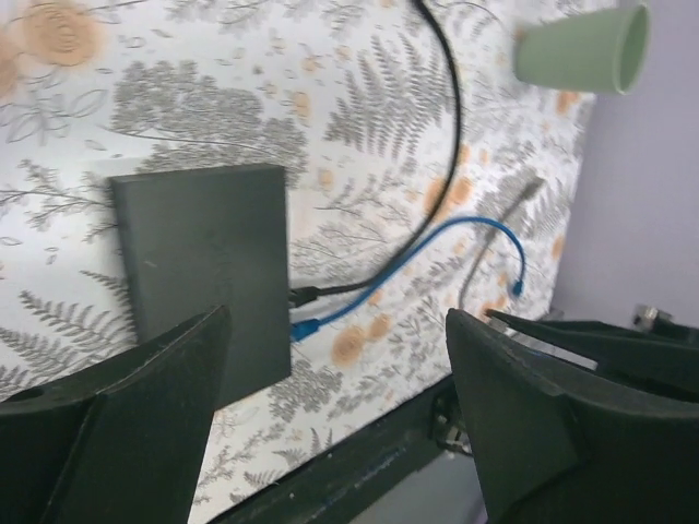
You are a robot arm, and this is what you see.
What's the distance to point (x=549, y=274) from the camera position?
roughly 70.6 cm
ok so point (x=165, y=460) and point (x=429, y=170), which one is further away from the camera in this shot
point (x=429, y=170)
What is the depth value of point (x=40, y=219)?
roughly 21.3 cm
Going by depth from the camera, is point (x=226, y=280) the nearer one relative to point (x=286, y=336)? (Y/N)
Y
